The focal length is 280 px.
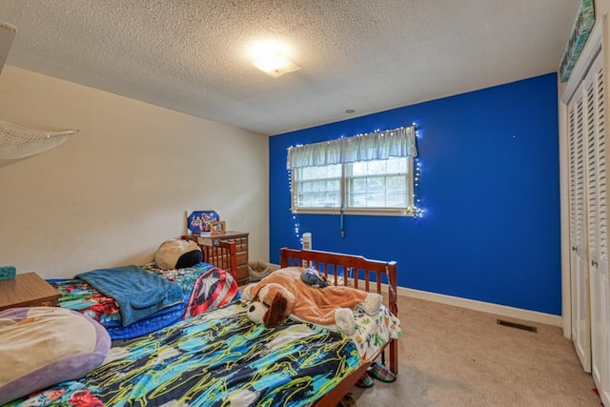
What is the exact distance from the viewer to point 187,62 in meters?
2.51

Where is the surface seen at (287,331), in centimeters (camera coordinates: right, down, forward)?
(-11, 77, 167)

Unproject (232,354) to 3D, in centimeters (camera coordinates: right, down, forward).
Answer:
(-38, 79, 146)

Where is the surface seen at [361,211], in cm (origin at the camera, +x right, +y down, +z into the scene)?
(83, 11, 410)

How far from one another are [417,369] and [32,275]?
123 inches

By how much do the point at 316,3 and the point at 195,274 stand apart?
8.77 feet

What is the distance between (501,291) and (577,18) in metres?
2.53

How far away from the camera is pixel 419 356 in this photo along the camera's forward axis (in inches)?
89.0

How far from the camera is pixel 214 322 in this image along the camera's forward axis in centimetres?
181

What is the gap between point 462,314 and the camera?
3080mm

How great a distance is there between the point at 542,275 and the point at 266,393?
3.09 m

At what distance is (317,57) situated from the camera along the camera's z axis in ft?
8.01

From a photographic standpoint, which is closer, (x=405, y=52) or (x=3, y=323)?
(x=3, y=323)

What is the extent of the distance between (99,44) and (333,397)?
9.74 ft

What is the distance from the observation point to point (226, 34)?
6.89 feet

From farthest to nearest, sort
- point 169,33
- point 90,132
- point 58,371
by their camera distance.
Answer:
point 90,132
point 169,33
point 58,371

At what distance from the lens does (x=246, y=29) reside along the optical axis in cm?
203

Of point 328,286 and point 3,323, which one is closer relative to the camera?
point 3,323

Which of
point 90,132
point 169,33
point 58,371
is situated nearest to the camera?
point 58,371

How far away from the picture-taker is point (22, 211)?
8.70ft

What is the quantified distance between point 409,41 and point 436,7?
0.37 m

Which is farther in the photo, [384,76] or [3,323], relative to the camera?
[384,76]

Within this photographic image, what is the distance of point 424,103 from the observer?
11.6 ft
